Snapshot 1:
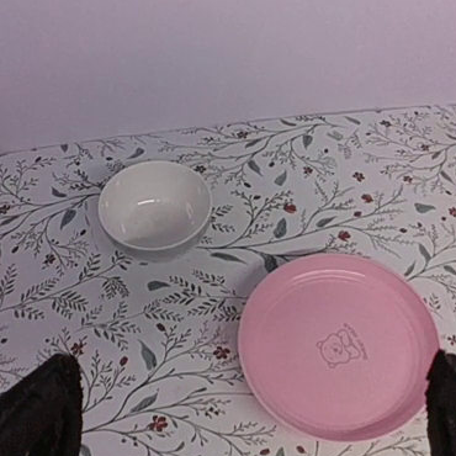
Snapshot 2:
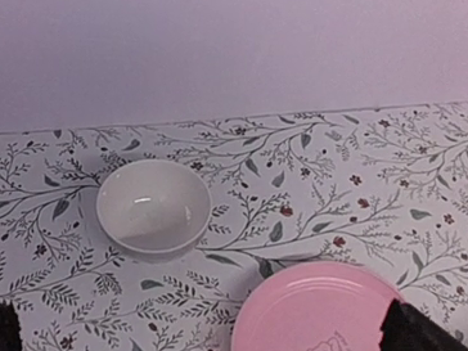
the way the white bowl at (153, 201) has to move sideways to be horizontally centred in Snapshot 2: right.
